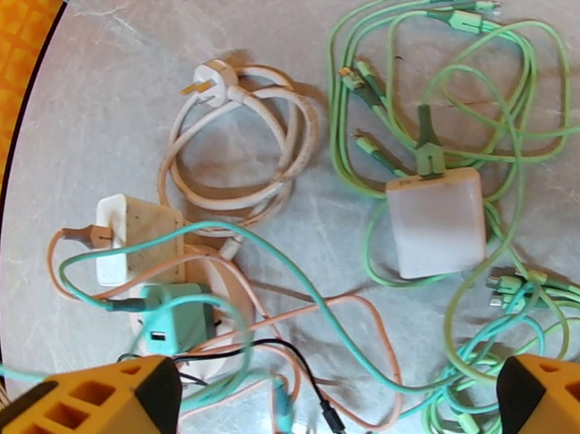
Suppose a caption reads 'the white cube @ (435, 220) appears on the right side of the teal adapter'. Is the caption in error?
No
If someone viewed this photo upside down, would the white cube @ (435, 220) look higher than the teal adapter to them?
No
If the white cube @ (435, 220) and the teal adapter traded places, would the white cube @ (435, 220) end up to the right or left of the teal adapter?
Left
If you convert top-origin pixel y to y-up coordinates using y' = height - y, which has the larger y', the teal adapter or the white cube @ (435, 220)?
The white cube
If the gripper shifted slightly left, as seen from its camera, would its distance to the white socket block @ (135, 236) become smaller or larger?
Smaller
